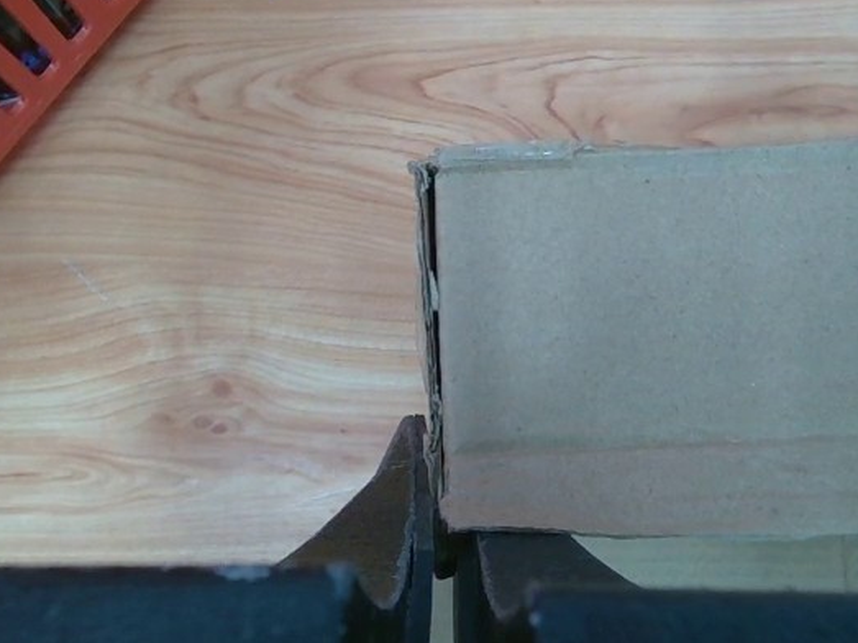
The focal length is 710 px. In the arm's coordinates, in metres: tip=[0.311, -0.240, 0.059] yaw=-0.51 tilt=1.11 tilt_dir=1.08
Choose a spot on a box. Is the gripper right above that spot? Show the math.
Box: at (789, 340)
Going straight down, the gripper lands at: (445, 434)
Offset right in the image ≈ 0.049 m
Offset up in the image ≈ 0.008 m
Image right, in the arm's axes = (cos(yaw), sin(yaw)) = (cos(-0.51), sin(-0.51)) = (0.873, -0.488)
Image up, in the arm's axes = (-sin(yaw), cos(yaw)) = (0.488, 0.873)
Move = offset right * image right + offset up * image up = 0.049 * (0.873, -0.488) + 0.008 * (0.488, 0.873) = (0.047, -0.017) m
Target = tip + move = (0.311, -0.240) + (0.047, -0.017) = (0.358, -0.257) m
Length of the move = sqrt(0.047^2 + (-0.017)^2) = 0.050 m
Lined up (within 0.02 m)? 0.050 >= 0.02, so no
